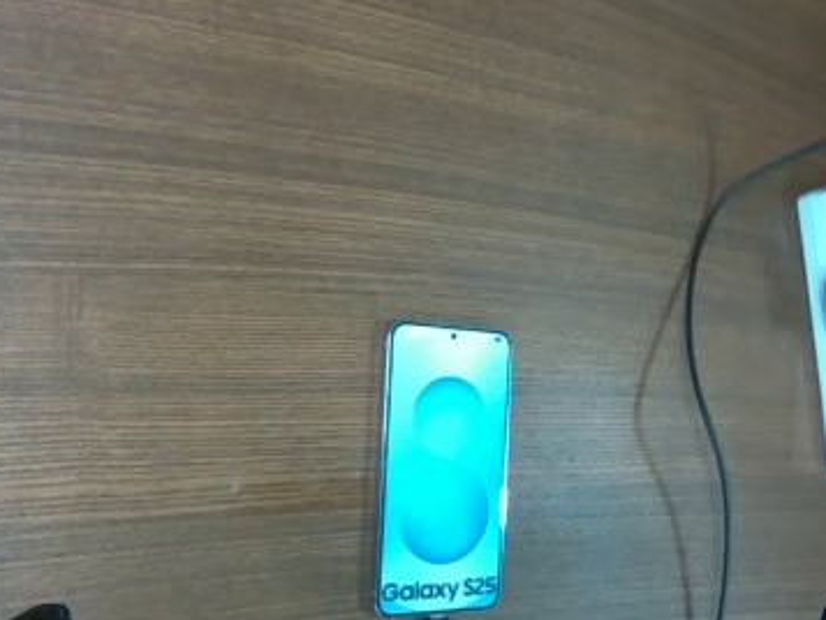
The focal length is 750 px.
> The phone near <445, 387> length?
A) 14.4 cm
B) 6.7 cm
A
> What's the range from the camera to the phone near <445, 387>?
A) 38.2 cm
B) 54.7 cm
A
